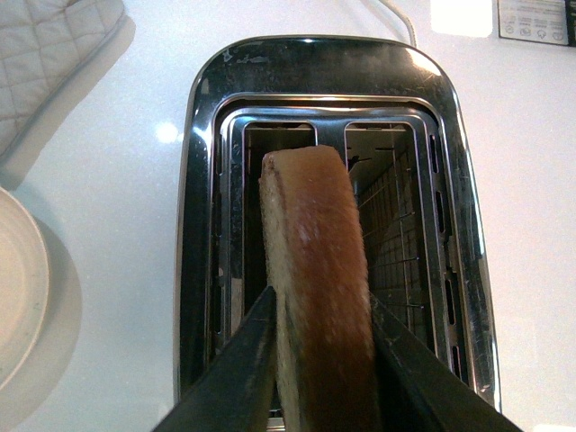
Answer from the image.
What's the approach distance from the fingertips to the toaster seen at (202, 225) in millimetres?
around 73 mm

If you want to line up with the toaster seen at (202, 225), is it a left or a right move?
left

